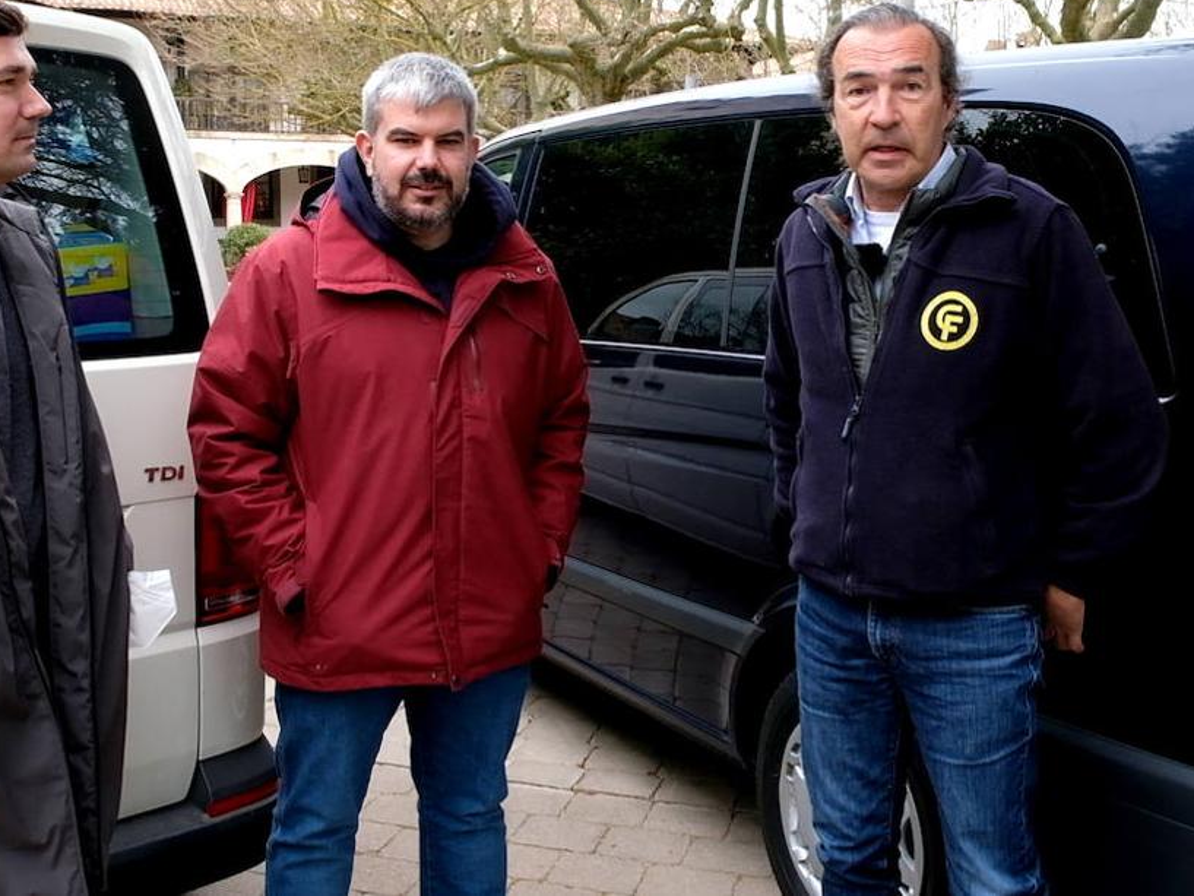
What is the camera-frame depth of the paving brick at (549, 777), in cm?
399.8
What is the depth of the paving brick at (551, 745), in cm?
419.5
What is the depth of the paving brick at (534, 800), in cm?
381.6
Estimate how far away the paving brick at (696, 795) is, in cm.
384.8
